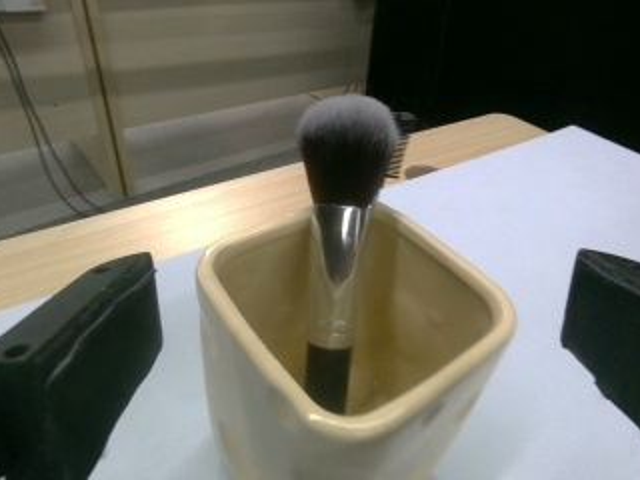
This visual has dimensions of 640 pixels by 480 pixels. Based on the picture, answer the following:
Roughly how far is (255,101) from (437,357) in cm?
152.6

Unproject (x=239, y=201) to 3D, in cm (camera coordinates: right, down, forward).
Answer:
(-7.3, -3.5, 39.1)

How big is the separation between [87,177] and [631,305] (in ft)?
5.073

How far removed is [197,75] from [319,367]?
55.31 inches

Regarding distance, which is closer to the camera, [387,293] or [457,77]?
[387,293]

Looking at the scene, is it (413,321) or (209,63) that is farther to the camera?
(209,63)

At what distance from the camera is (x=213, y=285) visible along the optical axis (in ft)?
0.417

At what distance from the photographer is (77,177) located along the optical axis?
135.9 cm

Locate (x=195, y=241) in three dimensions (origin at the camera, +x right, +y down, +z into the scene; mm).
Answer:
(-98, 1, 341)

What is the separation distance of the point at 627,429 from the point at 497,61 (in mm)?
1168

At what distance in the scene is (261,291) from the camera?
163mm

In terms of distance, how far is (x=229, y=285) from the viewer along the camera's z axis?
0.149 metres

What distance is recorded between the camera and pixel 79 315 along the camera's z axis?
67 millimetres

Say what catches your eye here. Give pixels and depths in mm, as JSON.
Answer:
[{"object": "makeup brush", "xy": [347, 215], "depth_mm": 147}, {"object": "cream square cup", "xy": [365, 399], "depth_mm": 214}]

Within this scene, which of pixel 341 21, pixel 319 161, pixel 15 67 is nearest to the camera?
pixel 319 161

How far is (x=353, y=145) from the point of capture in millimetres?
140

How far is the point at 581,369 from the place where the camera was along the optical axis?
0.833 feet

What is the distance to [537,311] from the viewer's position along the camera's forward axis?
0.945 ft
